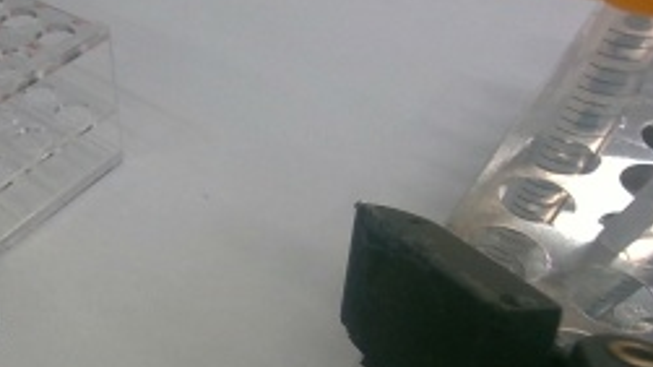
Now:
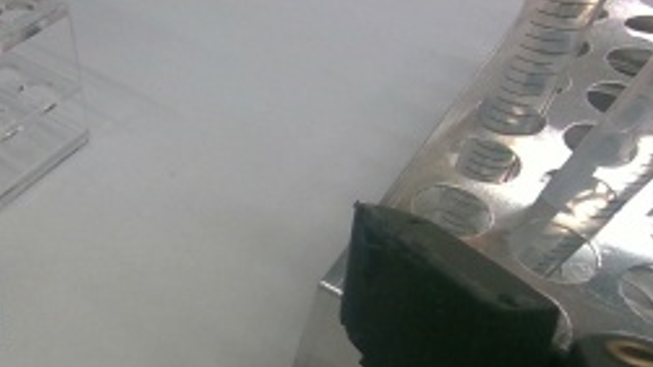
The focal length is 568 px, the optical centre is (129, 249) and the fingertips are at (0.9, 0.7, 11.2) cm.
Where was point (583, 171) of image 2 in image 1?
[643, 215]
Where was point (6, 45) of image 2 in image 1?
[48, 69]
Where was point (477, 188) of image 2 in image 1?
[531, 230]
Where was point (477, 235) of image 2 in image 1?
[532, 277]
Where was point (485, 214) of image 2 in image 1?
[534, 252]
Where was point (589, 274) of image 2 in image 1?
[644, 318]
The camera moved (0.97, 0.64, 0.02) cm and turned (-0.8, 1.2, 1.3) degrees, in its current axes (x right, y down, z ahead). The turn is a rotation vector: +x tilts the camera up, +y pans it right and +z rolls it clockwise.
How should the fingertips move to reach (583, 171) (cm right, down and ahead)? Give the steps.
In image 1: (643, 215)
Lens distortion: small
Without the rotation = (643, 215) rotated by (0.8, -1.2, -1.3) degrees = (621, 196)
Parallax in x = 621 - 583 = 38 px
Pixels from centre = 621 - 129 = 492 px
Depth = (focal length * move right - pixels from centre * move ahead) / parallax = (568 * 0.97 - 492 * 0.02) / 38 = (550.96 - 9.84) / 38 = 541.12 / 38 = 14.2 cm
Right of the camera: about 11.5 cm
Down from the camera: about -2.0 cm
From the fingertips = (right, down, depth) - fingertips = (11.5, -2.0, 14.2) - (0.9, 0.7, 11.2) = (10.6, -2.7, 3.0) cm
Between the fingers? no
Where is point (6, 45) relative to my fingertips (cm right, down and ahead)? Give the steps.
In image 1: (48, 69)
Lens distortion: small
Without the rotation = (48, 69) rotated by (0.8, -1.2, -1.3) degrees = (31, 62)
Parallax in x = 31 - 6 = 25 px
Pixels from centre = 31 - 129 = -98 px
Depth = (focal length * move right - pixels from centre * move ahead) / parallax = (568 * 0.97 - (-98) * 0.02) / 25 = (550.96 - (-1.96)) / 25 = 552.92 / 25 = 22.1 cm
Right of the camera = (x - centre x) * depth / focal length = (6 - 129) * 22.1 / 568 = -4.8 cm
Down from the camera = (y - centre y) * depth / focal length = (45 - 249) * 22.1 / 568 = -7.9 cm
From the fingertips = (right, down, depth) - fingertips = (-4.8, -7.9, 22.1) - (0.9, 0.7, 11.2) = (-5.7, -8.6, 10.9) cm
Between the fingers? no
